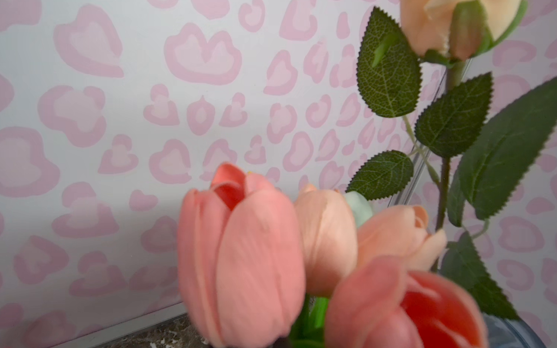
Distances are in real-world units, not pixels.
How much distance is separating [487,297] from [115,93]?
1.095 ft

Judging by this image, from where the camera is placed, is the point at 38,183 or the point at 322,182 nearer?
the point at 38,183

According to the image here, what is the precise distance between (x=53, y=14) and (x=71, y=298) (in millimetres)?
326

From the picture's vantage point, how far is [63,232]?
0.278m

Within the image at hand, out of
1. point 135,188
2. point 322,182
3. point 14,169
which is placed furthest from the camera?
point 322,182

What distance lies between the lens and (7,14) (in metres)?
0.185

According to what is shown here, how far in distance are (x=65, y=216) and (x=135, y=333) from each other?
19.7cm

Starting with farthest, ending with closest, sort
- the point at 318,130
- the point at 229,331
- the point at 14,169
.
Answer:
1. the point at 318,130
2. the point at 14,169
3. the point at 229,331

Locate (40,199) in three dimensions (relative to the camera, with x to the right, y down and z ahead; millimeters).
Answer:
(-266, 27, 251)

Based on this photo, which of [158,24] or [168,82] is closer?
[158,24]

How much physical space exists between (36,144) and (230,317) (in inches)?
11.75

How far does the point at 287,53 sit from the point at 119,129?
0.252 meters

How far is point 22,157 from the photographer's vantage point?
0.227 m

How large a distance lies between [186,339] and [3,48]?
0.394 m

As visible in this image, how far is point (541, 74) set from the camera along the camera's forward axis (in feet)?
1.799

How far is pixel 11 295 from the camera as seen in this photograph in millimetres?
268

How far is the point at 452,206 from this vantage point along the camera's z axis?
0.538ft

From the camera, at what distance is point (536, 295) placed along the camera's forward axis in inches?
23.11

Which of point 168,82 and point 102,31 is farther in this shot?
point 168,82

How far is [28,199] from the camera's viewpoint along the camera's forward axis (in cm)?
24.4

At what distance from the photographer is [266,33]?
0.340m

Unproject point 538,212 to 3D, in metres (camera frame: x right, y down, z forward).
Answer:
(0.514, 0.071, 0.573)

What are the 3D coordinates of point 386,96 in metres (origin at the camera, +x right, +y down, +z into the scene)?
(0.061, -0.043, 0.152)
